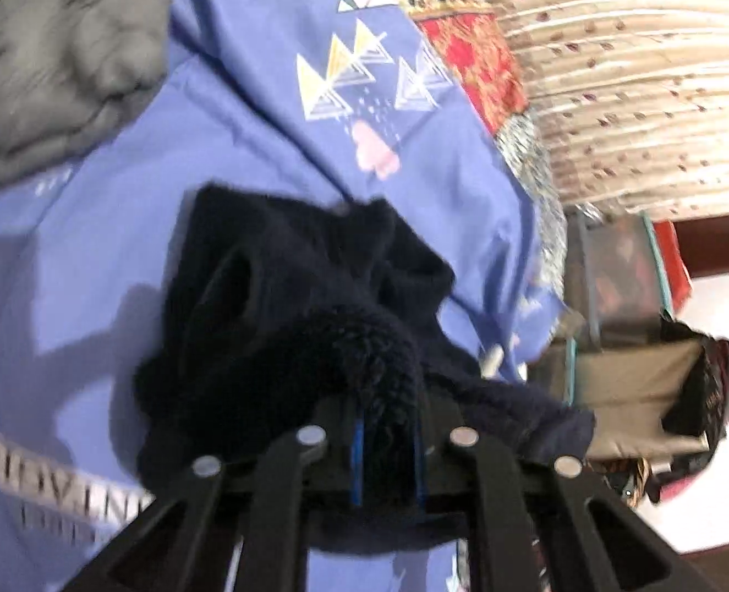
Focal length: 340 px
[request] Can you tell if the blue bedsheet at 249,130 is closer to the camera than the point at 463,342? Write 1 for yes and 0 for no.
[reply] 1
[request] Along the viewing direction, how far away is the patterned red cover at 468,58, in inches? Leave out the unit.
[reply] 16.2
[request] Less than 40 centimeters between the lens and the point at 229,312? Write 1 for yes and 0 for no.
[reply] 1
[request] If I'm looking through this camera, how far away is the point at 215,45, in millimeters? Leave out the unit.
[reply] 236
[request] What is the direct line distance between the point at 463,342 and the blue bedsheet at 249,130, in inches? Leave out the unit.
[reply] 19.9
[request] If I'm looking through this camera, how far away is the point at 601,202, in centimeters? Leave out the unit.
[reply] 113.1
